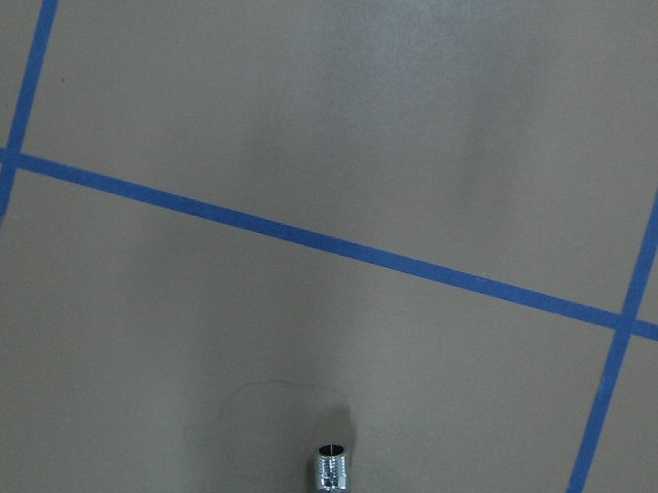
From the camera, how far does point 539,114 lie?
291mm

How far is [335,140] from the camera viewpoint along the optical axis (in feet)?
0.97

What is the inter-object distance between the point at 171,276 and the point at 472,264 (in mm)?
191

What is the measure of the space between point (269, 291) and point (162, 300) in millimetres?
69

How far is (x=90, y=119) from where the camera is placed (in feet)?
0.99

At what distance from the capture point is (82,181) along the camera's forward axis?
303 millimetres

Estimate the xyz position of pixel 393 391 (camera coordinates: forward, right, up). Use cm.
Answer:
(30.3, 4.1, -9.4)

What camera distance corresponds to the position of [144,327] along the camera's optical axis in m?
0.31

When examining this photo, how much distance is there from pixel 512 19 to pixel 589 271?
0.16m

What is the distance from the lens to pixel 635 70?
28.8 cm

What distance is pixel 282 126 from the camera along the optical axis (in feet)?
0.97

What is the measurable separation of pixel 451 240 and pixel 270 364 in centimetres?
13.9

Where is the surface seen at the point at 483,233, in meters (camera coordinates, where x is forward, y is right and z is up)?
(0.296, 0.096, 0.007)

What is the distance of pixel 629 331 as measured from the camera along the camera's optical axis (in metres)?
0.29

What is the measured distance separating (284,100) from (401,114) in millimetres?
74

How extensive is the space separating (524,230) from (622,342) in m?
0.09

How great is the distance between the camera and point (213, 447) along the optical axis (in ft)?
1.01

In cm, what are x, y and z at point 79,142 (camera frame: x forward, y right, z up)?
(30.2, -15.9, 6.6)
